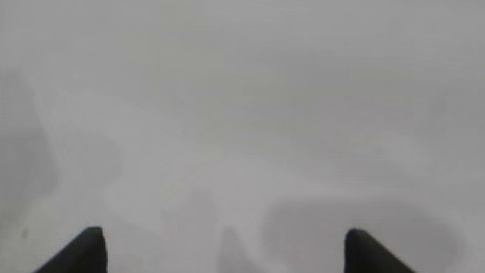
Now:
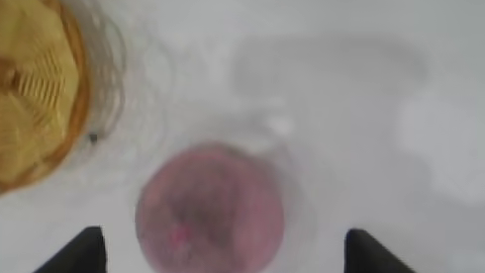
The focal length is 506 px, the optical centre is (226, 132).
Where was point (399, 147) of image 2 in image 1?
out of view
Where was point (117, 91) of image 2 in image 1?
out of view
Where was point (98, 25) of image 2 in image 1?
out of view
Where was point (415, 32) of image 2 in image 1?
out of view
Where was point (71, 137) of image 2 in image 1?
out of view
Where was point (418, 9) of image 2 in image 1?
hidden
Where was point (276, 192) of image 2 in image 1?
out of view
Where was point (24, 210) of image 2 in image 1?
out of view
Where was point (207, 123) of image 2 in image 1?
out of view
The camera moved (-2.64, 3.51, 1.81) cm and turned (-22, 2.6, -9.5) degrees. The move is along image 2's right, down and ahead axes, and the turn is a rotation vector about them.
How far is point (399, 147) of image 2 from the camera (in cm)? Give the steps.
Match in image 1: out of view, so can't triangulate
Depth ≈ 21.9 cm
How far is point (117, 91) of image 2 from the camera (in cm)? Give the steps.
Match in image 1: out of view, so can't triangulate
Depth ≈ 24.1 cm
